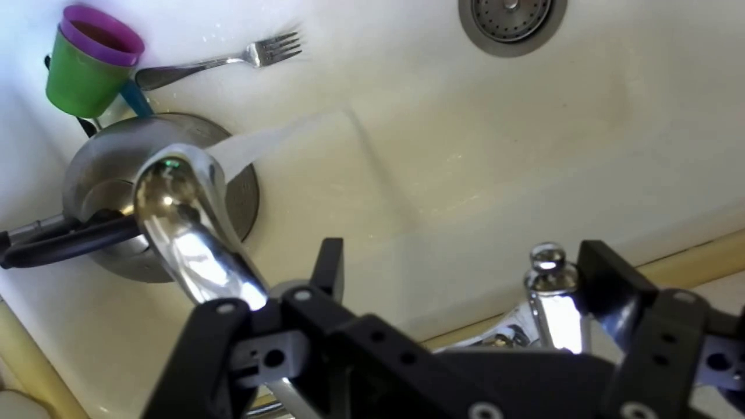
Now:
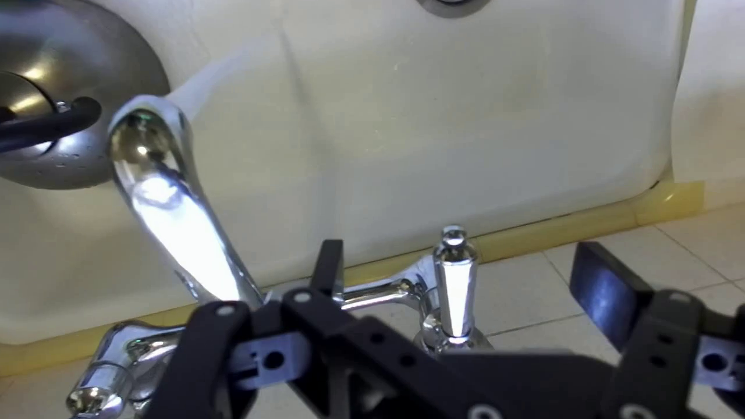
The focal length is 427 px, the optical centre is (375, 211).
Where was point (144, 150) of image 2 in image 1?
[170, 200]
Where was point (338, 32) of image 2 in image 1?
[403, 95]
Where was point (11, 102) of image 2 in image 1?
[120, 206]
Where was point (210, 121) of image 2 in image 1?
[294, 201]
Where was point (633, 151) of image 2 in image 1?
out of view
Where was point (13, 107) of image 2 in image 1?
[122, 209]
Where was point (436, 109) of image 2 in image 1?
[517, 152]
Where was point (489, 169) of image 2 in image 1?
[591, 204]
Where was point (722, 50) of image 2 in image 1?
out of view
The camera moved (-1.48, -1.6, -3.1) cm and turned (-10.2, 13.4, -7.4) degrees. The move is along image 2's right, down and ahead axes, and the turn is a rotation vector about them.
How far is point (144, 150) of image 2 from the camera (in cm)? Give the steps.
Same point in image 1: (170, 200)
Lens distortion: small
Without the rotation = (170, 200) rotated by (10.2, -13.4, 7.4) degrees = (29, 75)
Disparity in x = 29 - 144 = -115 px
Pixels from centre = 29 - 375 = -346 px
Depth = (focal length * move right - pixels from centre * move ahead) / disparity = (427 * (-1.48) - (-346) * (-3.1)) / (-115) = (-631.96 - 1072.6) / (-115) = -1704.56 / (-115) = 14.8 cm
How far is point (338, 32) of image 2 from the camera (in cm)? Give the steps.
Same point in image 1: (403, 95)
Lens distortion: small
Without the rotation = (403, 95) rotated by (10.2, -13.4, 7.4) degrees = (322, 5)
Disparity in y = 5 - 32 = -27 px
Pixels from centre = 5 - 211 = -206 px
Depth = (focal length * move down - pixels from centre * move ahead) / disparity = (427 * (-1.6) - (-206) * (-3.1)) / (-27) = (-683.2 - 638.6) / (-27) = -1321.8 / (-27) = 49.0 cm
